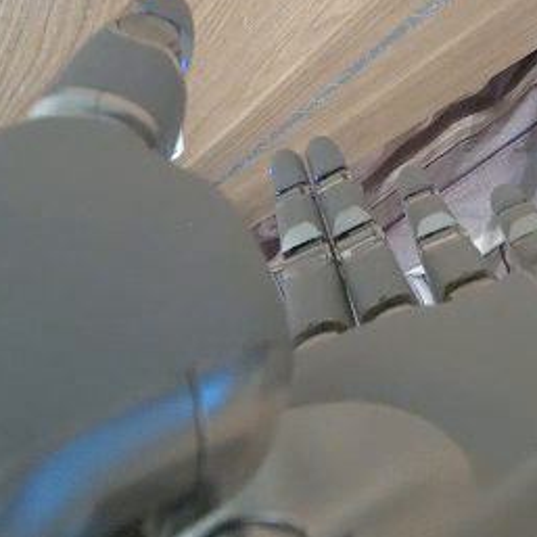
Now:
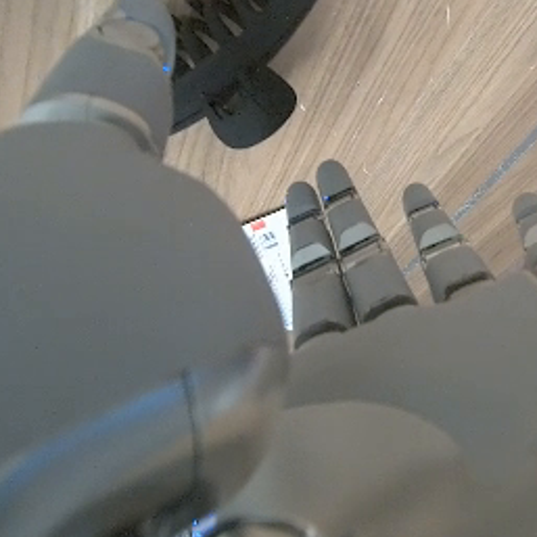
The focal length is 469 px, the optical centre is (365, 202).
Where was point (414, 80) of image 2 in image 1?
out of view
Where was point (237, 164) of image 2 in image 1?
out of view
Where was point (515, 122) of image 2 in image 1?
[382, 15]
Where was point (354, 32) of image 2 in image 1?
out of view
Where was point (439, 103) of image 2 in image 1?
out of view
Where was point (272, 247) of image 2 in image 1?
hidden
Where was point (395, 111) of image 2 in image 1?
out of view
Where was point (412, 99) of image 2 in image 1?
out of view
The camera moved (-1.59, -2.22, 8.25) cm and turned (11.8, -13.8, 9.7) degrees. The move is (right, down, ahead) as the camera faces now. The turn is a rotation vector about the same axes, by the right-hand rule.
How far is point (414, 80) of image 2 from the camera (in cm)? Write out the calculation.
Same point in image 1: out of view, so can't triangulate
Depth ≈ 29.7 cm
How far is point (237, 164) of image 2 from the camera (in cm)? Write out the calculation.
Same point in image 1: out of view, so can't triangulate
Depth ≈ 29.4 cm
